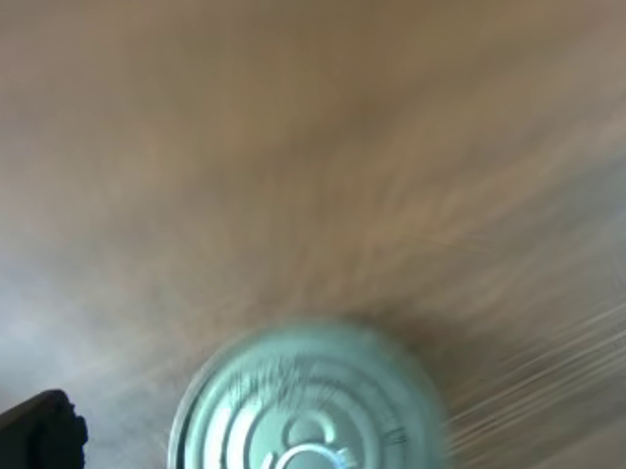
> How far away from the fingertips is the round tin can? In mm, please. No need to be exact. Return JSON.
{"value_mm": 90}
